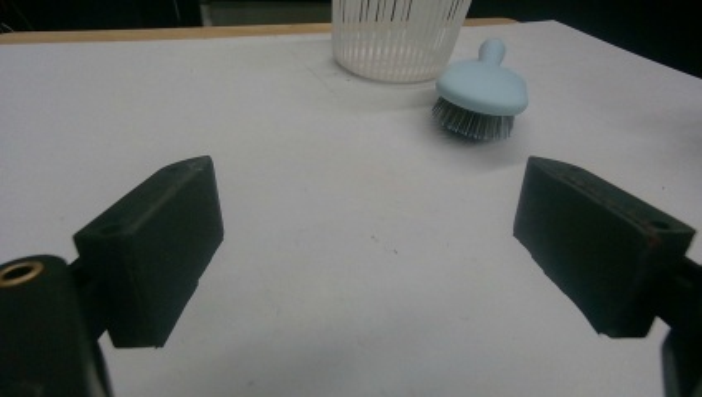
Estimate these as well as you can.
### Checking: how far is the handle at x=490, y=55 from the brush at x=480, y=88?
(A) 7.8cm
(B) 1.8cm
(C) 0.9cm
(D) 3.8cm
A

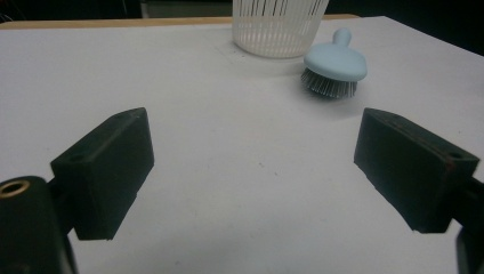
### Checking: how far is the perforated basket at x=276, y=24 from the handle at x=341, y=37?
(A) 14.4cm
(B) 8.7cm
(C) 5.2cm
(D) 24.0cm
B

